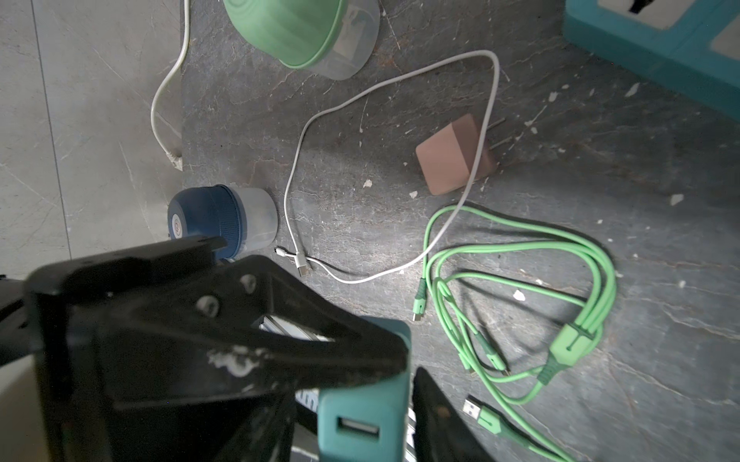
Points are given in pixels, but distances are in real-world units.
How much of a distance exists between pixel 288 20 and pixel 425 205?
0.543 feet

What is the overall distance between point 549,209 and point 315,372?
0.611 ft

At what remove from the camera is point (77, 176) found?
503 millimetres

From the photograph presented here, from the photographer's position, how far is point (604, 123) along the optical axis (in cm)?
15.7

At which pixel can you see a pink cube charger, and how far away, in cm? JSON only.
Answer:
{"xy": [452, 156], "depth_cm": 18.8}

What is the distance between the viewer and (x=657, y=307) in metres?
0.15

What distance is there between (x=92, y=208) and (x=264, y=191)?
0.44 metres

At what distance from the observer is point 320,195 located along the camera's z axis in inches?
12.39

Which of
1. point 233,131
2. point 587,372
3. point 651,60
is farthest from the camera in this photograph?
point 233,131

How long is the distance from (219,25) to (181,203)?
281 mm

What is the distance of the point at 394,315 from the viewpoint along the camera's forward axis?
0.27m

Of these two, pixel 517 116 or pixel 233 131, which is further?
pixel 233 131

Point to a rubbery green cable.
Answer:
(570, 342)

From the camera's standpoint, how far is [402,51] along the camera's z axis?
227mm

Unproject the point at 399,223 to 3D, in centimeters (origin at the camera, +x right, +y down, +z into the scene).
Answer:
(4.1, -0.7, 25.3)

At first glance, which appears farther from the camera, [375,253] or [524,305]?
[375,253]

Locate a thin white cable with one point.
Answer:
(286, 195)

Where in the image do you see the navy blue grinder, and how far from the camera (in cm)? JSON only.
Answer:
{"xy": [208, 218], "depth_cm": 30.4}

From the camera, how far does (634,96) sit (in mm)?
149

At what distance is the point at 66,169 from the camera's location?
0.49 m

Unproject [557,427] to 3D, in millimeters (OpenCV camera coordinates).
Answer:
(151, 138, 194)
